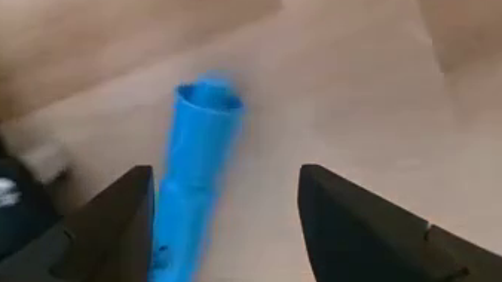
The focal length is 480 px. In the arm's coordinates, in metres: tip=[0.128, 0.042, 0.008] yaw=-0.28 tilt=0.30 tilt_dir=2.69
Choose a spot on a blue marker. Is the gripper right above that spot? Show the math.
Blue marker: at (192, 192)
Going straight down, the gripper lands at: (252, 146)
Error right in the image ~ -0.013 m
Error up in the image ~ -0.009 m
Image right, in the arm's axes = (cos(yaw), sin(yaw)) = (cos(-0.28), sin(-0.28)) = (0.961, -0.276)
Image up, in the arm's axes = (-sin(yaw), cos(yaw)) = (0.276, 0.961)
Move = error right * image right + error up * image up = -0.013 * (0.961, -0.276) + (-0.009) * (0.276, 0.961) = (-0.015, -0.005) m
New position = tip + move = (0.128, 0.042) + (-0.015, -0.005) = (0.113, 0.037) m
Length of the move = sqrt((-0.015)**2 + (-0.005)**2) = 0.016 m
Lined up (within 0.02 m)? 0.016 < 0.02, so yes
